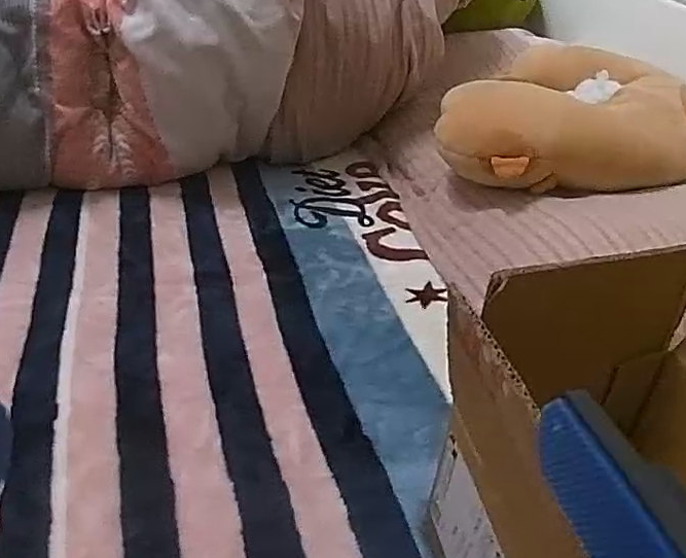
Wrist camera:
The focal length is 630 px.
* **camera range to pixel x=574, y=319 (cm):** 29.0
* **the box at x=511, y=451 depth (from camera) (cm):** 22.7
* **pixel x=204, y=305 z distance from camera (cm):** 50.8
* **additional distance pixel x=514, y=37 beyond pixel x=312, y=73 (cm):** 22.5
* **Euclidean distance the tan plush toy at x=577, y=124 to the box at x=511, y=451 (cm):** 40.8
